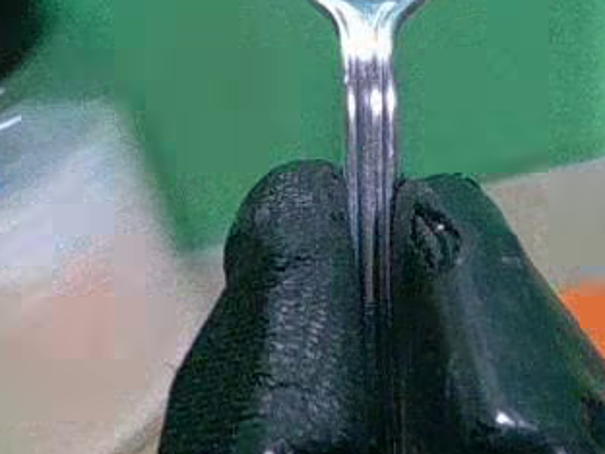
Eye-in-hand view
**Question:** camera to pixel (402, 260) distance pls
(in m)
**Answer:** approximately 0.081m

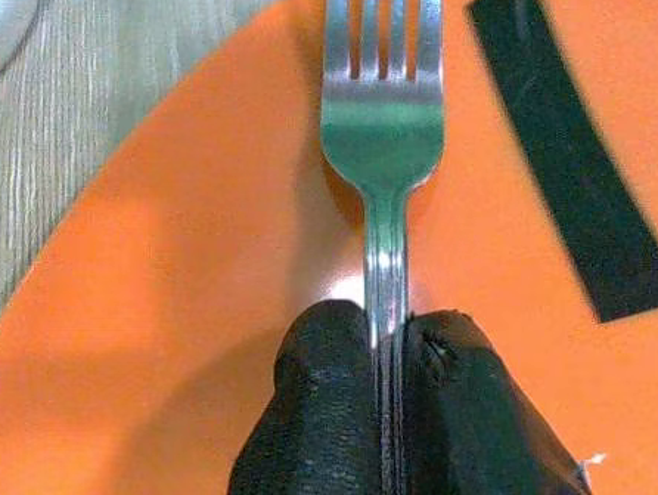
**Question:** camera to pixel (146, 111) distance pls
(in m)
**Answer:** approximately 0.146m

